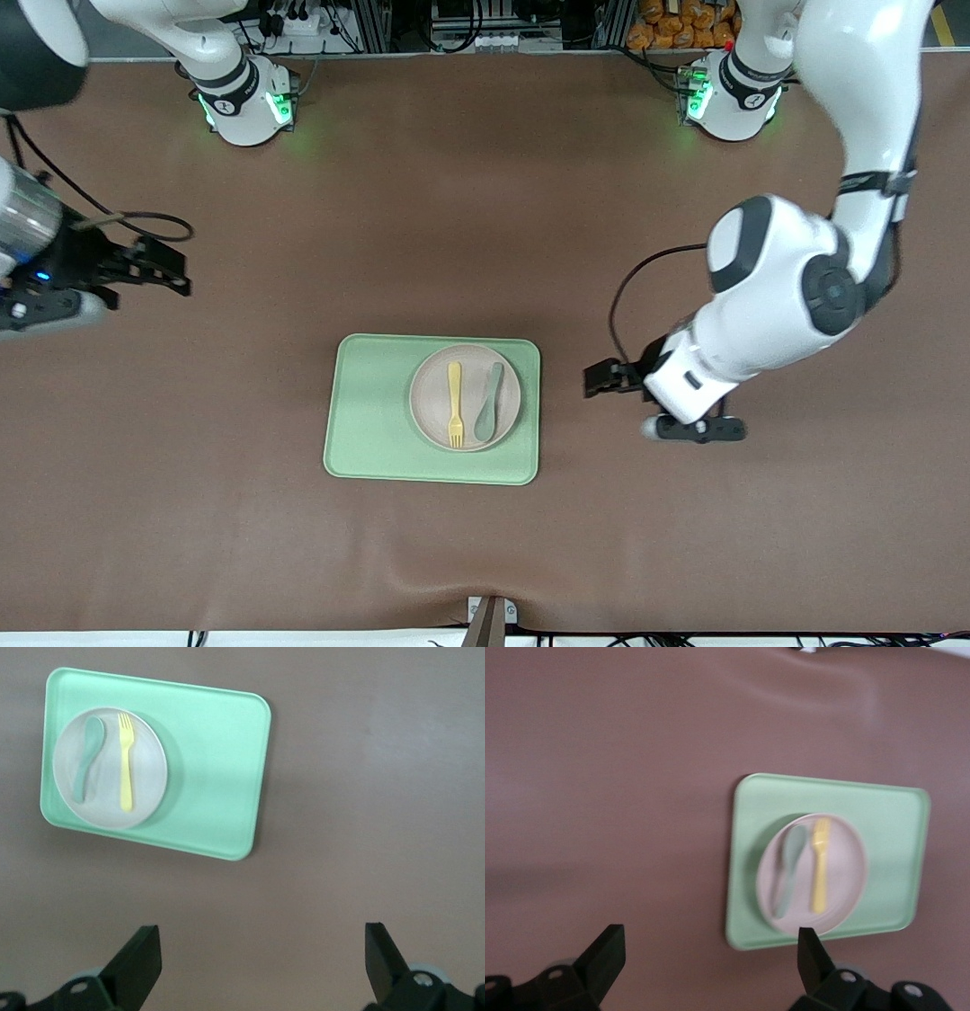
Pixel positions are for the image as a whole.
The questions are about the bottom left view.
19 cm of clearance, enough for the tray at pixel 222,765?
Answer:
nope
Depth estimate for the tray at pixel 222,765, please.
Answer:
about 556 mm
